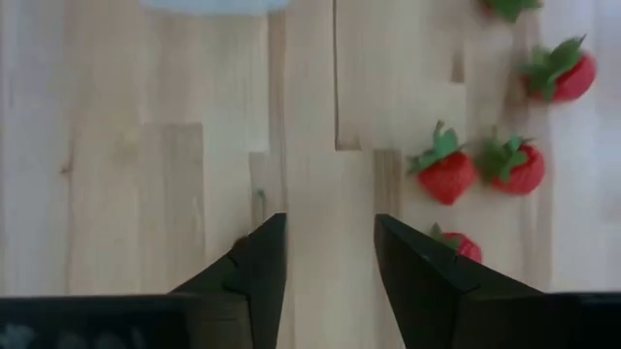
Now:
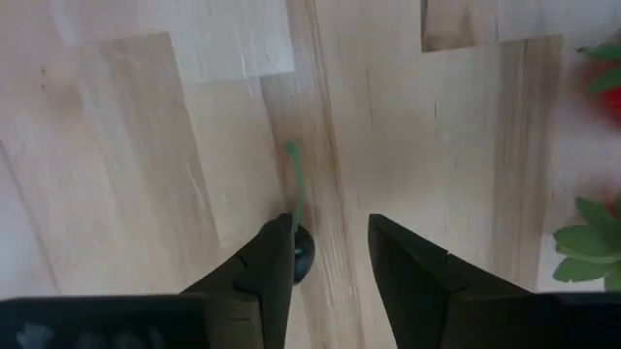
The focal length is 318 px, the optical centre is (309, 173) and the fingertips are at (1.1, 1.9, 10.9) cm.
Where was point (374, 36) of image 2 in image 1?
[311, 139]
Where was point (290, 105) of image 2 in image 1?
[264, 170]
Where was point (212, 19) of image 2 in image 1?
[228, 120]
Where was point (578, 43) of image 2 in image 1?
[409, 155]
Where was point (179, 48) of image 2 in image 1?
[206, 132]
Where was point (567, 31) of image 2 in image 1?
[403, 148]
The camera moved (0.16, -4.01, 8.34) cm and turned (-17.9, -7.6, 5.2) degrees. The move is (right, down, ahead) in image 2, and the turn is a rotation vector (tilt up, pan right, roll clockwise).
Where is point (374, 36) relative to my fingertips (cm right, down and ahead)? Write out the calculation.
Match in image 1: (311, 139)
Lens distortion: small
With the camera's turn undone = (311, 139) rotated by (17.9, 7.6, -5.2) degrees = (348, 28)
Parallax in x = 348 - 374 = -26 px
Pixels from centre = 348 - 309 = 39 px
Depth = (focal length * move right - pixels from centre * move ahead) / parallax = (318 * 0.16 - 39 * 8.34) / (-26) = (50.88 - 325.26) / (-26) = -274.38 / (-26) = 10.6 cm
Right of the camera = (x - centre x) * depth / focal length = (374 - 309) * 10.6 / 318 = 2.2 cm
Down from the camera = (y - centre y) * depth / focal length = (36 - 173) * 10.6 / 318 = -4.6 cm
Offset = (right, down, depth) - fingertips = (2.2, -4.6, 10.6) - (1.1, 1.9, 10.9) = (1.1, -6.5, -0.3) cm
Between the fingers? no
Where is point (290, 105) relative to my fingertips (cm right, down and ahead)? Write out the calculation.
Match in image 1: (264, 170)
Lens distortion: small
With the camera's turn undone = (264, 170) rotated by (17.9, 7.6, -5.2) degrees = (301, 70)
Parallax in y = 70 - 105 = -35 px
Pixels from centre = 70 - 173 = -103 px
Depth = (focal length * move down - pixels from centre * move ahead) / parallax = (318 * (-4.01) - (-103) * 8.34) / (-35) = (-1275.18 - (-859.02)) / (-35) = -416.16 / (-35) = 11.9 cm
Right of the camera = (x - centre x) * depth / focal length = (290 - 309) * 11.9 / 318 = -0.7 cm
Down from the camera = (y - centre y) * depth / focal length = (105 - 173) * 11.9 / 318 = -2.5 cm
Offset = (right, down, depth) - fingertips = (-0.7, -2.5, 11.9) - (1.1, 1.9, 10.9) = (-1.8, -4.4, 1.0) cm
Between the fingers? no
